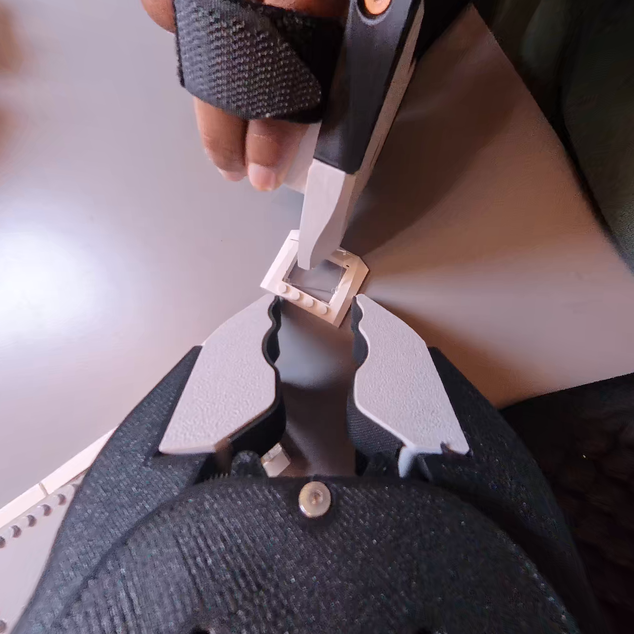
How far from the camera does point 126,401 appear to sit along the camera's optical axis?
140 mm

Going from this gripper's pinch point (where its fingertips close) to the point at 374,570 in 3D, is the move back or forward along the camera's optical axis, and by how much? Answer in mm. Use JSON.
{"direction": "back", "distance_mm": 103}

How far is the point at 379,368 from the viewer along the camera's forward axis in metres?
0.084

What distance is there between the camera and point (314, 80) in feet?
0.226

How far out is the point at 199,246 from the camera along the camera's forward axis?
0.489 feet

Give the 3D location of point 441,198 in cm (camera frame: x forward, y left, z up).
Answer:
(15.3, -7.2, 6.8)

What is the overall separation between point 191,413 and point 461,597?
0.210 ft

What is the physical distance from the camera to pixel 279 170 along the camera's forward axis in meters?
0.099

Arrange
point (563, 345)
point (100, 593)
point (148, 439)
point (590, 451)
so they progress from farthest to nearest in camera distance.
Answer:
point (563, 345) > point (590, 451) > point (148, 439) > point (100, 593)

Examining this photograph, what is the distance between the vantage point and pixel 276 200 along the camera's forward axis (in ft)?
0.499

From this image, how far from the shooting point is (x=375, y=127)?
7.9cm

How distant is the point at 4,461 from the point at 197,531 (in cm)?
17.0

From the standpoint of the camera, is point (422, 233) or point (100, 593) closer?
point (100, 593)

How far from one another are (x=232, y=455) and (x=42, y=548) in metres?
0.149

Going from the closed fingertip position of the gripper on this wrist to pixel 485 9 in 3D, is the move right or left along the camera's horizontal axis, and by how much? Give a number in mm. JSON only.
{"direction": "right", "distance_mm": 105}

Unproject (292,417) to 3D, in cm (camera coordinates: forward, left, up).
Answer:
(14.1, 1.3, -5.3)

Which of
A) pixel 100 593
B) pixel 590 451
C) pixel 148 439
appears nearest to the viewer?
pixel 100 593

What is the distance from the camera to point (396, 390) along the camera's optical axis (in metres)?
0.077

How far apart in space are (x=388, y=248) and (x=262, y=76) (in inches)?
3.97

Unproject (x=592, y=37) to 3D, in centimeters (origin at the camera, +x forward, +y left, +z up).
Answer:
(13.9, -14.5, 14.6)

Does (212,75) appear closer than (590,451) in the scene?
Yes

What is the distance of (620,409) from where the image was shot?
12.5cm

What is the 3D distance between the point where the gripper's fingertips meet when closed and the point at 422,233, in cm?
7.2

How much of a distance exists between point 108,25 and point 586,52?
273 millimetres

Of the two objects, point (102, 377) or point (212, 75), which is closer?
point (212, 75)

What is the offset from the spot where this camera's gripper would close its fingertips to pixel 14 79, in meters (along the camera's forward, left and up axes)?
(0.012, 0.177, 0.131)

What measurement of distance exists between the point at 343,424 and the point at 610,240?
18.4cm
